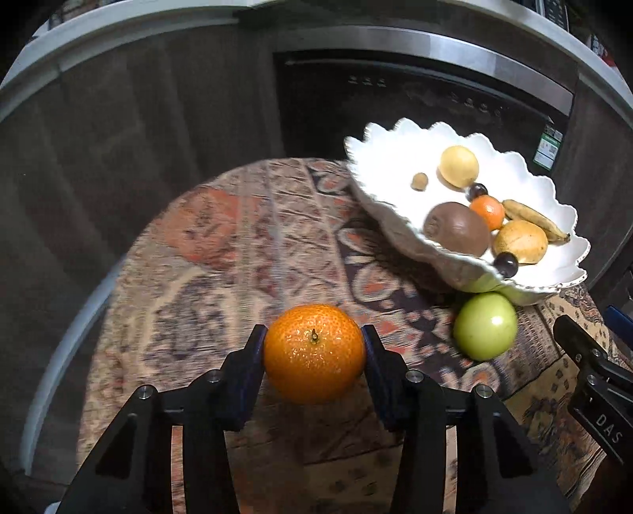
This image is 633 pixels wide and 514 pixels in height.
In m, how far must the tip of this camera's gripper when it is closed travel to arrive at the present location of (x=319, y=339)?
0.038

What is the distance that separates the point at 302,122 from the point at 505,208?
0.434 meters

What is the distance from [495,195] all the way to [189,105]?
1.639 ft

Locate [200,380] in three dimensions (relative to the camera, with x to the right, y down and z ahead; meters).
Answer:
(-0.039, 0.039, 0.072)

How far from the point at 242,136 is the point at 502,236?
1.689 feet

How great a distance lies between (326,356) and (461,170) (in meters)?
0.277

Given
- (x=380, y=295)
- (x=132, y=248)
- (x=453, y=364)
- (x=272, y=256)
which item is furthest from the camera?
(x=132, y=248)

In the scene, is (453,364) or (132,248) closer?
(453,364)

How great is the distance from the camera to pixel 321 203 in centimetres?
26.9

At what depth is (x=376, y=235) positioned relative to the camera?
0.232 m

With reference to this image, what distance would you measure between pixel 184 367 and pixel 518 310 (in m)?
0.290

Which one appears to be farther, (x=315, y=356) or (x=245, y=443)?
(x=245, y=443)

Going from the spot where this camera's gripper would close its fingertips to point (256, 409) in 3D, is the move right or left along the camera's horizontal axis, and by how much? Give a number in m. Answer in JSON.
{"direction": "left", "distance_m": 0.037}

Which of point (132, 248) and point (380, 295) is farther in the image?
point (132, 248)

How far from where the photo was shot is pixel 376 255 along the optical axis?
0.216 m

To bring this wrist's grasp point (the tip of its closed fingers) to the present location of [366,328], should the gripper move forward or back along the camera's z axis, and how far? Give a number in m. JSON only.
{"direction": "back", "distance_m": 0.021}

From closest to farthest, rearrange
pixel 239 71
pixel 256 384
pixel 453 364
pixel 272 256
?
1. pixel 256 384
2. pixel 453 364
3. pixel 272 256
4. pixel 239 71

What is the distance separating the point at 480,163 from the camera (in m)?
0.262

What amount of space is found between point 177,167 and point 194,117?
97 mm

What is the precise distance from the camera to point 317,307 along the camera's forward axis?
10.6 cm

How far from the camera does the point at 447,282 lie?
158mm

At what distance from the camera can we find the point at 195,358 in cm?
15.9

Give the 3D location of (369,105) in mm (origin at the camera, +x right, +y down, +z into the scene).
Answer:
(108, -312, 380)

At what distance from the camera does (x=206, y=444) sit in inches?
1.83

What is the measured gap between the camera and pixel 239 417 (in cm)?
6.2

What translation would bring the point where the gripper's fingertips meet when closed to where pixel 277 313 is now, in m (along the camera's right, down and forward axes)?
(-0.027, 0.000, 0.052)

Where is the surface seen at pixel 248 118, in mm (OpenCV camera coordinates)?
(-144, -337, 454)
